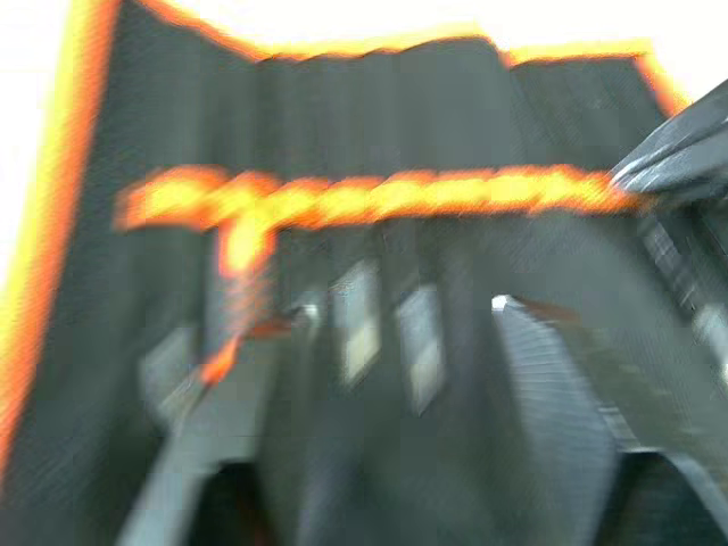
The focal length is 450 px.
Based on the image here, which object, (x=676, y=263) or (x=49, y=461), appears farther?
(x=676, y=263)

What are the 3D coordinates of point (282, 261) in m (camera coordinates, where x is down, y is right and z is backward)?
(-0.003, -0.022, -0.121)

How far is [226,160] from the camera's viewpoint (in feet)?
0.435

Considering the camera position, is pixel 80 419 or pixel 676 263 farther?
pixel 676 263

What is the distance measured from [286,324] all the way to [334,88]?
0.346 ft

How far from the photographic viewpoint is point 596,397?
6.2cm

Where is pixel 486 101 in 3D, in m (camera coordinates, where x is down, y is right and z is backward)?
(-0.062, 0.044, -0.162)

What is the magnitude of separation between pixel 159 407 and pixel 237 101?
10.1 cm

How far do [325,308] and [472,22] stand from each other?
136 millimetres

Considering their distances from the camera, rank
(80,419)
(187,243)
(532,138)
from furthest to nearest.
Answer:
(532,138)
(187,243)
(80,419)

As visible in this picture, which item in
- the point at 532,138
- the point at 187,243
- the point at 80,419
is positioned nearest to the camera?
the point at 80,419

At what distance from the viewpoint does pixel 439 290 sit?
4.85 inches

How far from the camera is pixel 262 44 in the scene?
0.165m

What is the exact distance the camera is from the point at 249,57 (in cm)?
15.9

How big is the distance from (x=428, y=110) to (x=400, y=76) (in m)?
0.018

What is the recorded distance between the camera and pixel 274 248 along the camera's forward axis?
0.122 metres

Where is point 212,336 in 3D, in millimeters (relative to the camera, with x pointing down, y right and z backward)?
(15, -36, -104)

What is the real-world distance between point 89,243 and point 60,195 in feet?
0.050

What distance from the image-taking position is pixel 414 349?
11.4cm

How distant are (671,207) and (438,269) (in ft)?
0.259

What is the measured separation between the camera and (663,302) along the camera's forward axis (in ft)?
0.415

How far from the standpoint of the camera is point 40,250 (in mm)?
104
